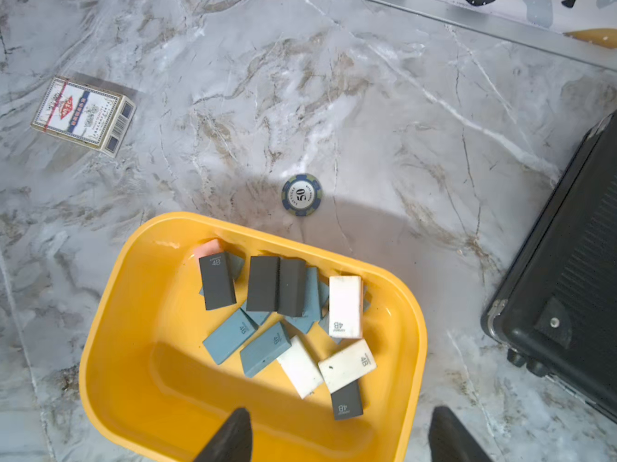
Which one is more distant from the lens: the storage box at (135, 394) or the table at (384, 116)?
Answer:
table
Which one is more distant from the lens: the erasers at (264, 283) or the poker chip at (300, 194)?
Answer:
poker chip
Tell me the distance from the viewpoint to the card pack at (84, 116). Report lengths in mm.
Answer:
321
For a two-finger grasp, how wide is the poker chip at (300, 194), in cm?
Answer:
4.0
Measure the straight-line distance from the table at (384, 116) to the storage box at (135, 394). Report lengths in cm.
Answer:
32.5
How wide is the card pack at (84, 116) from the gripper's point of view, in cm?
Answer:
5.7
